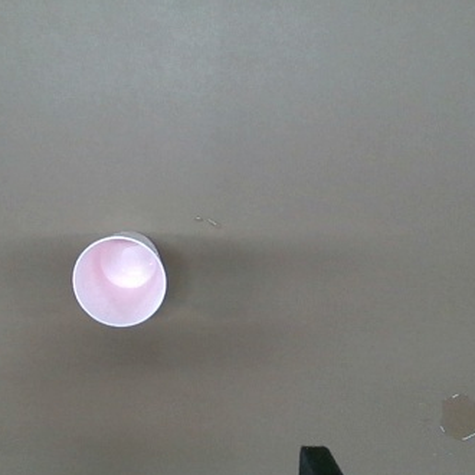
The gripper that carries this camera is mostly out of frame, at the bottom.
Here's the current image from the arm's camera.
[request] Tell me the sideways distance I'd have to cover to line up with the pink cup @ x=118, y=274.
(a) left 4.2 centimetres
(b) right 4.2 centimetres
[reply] (a) left 4.2 centimetres
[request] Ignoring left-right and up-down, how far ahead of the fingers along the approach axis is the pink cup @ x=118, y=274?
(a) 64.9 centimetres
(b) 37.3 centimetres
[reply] (b) 37.3 centimetres
